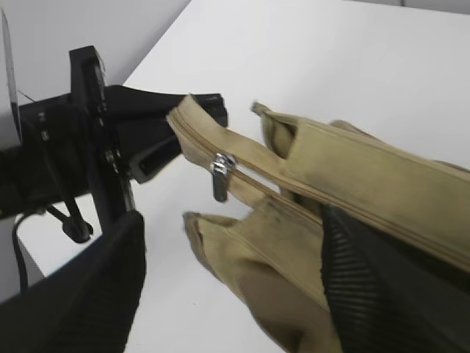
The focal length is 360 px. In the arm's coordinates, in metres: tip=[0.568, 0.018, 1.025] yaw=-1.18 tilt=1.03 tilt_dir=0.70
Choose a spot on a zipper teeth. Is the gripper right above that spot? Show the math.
Zipper teeth: pixel (299, 190)
Where the gripper would land: (360, 323)
Gap right in the image ≈ 0.003 m
Gap up in the image ≈ 0.054 m
Image right, in the arm's axes = (cos(yaw), sin(yaw)) = (cos(-1.18), sin(-1.18)) = (0.381, -0.925)
Image up, in the arm's axes = (-sin(yaw), cos(yaw)) = (0.925, 0.381)
Move = gap right * image right + gap up * image up = 0.003 * (0.381, -0.925) + 0.054 * (0.925, 0.381) = (0.051, 0.018) m
Target = tip + move = (0.568, 0.018) + (0.051, 0.018) = (0.619, 0.036) m
Length of the move = sqrt(0.051^2 + 0.018^2) = 0.054 m
Lined up (within 0.02 m)? 0.054 >= 0.02, so no
